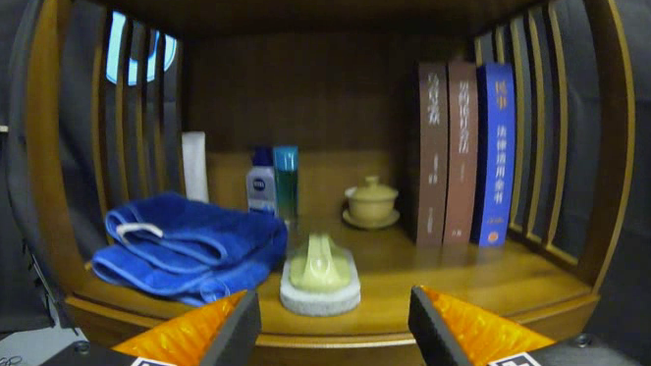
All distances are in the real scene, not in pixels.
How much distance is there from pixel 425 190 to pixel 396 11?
29.7cm

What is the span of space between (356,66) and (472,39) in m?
0.226

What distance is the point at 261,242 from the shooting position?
35.0 cm

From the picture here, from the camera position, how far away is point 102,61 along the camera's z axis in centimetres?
29.2

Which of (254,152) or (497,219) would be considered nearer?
(497,219)

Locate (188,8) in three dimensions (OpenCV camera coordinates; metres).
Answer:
(-0.191, -0.269, 0.347)

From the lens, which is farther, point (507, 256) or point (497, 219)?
point (497, 219)

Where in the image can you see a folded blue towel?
(184, 246)

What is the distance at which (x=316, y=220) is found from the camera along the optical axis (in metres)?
0.536

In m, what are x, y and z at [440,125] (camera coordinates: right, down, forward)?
(0.142, -0.081, 0.375)

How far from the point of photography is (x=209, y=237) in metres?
0.295

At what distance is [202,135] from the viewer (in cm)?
48.4

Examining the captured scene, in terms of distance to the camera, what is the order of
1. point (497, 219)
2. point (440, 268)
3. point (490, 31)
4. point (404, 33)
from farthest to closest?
point (404, 33) > point (490, 31) > point (497, 219) > point (440, 268)

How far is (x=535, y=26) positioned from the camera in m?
0.307

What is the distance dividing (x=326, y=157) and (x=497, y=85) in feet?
1.042

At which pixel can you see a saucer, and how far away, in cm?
(379, 225), 48.0 cm

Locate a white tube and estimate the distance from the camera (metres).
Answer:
(195,165), 0.490 metres

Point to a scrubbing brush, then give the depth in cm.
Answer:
[321, 279], 26.9 cm

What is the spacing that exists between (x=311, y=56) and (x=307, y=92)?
0.075 metres

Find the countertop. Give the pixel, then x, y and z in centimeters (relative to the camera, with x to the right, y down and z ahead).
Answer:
(483, 279), at (16.8, 12.1, 30.1)

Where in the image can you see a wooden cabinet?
(43,124)

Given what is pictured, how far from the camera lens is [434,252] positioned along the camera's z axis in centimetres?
38.4

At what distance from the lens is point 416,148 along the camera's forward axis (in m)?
0.412
